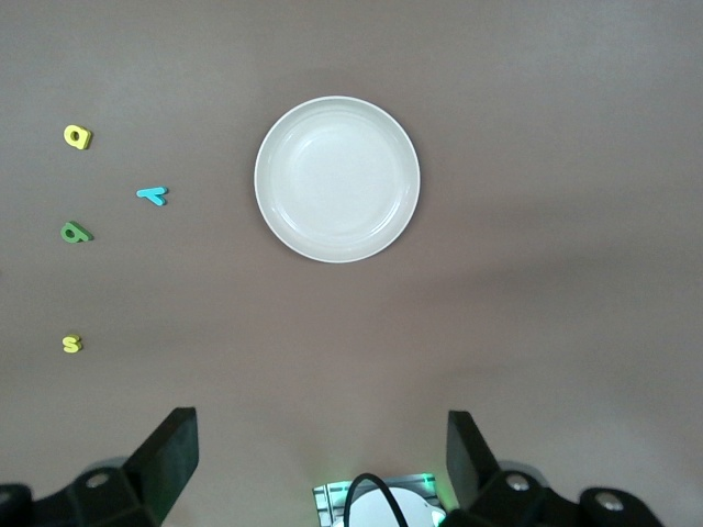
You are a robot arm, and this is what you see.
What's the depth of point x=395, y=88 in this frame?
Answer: 50.0 centimetres.
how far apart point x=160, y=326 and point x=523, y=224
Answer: That's roughly 51.0 centimetres.
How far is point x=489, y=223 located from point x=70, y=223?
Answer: roughly 53.6 centimetres
